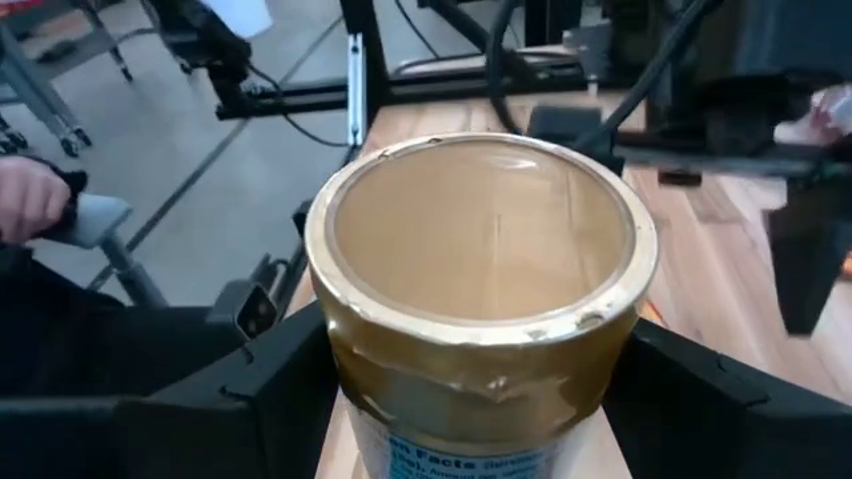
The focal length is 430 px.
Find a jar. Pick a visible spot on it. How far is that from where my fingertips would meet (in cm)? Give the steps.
Where the fingertips would meet: pixel (468, 314), depth ≈ 10.9 cm
Jar: pixel (486, 268), depth ≈ 8.6 cm
Ahead = object depth - fingertip depth = 8.6 - 10.9 = -2.3 cm
Right of the fingertips ≈ 0.1 cm
Down from the fingertips ≈ -1.3 cm
Straight-line distance = √(ahead² + right² + down²) = √((-2.3)² + 0.1² + (-1.3)²) = 2.6 cm
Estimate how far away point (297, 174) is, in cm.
212.6
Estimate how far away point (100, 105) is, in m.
3.313
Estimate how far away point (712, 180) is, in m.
0.428
